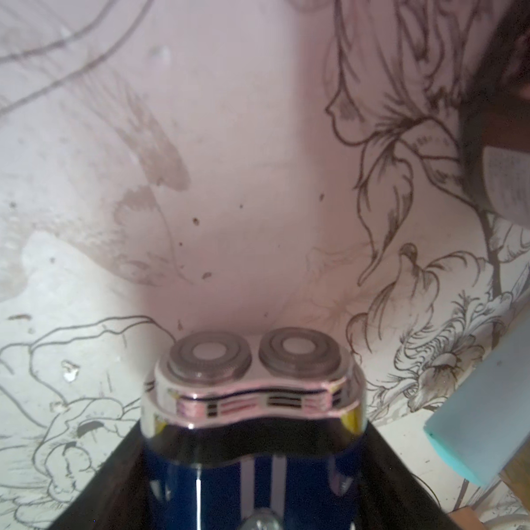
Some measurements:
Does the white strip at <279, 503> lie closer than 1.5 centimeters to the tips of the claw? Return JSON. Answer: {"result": false}
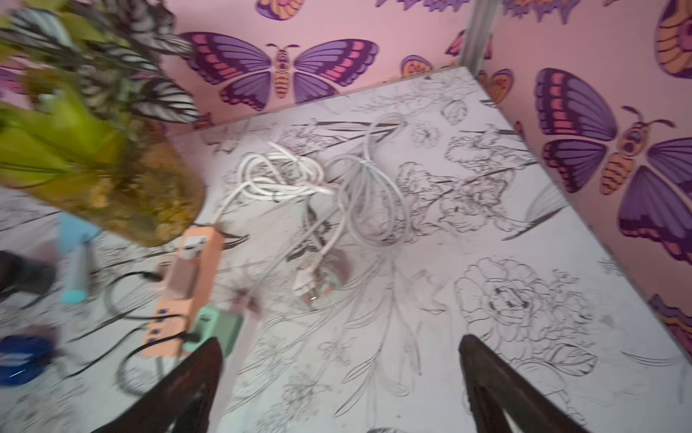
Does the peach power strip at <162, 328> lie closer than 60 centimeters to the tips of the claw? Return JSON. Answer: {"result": true}
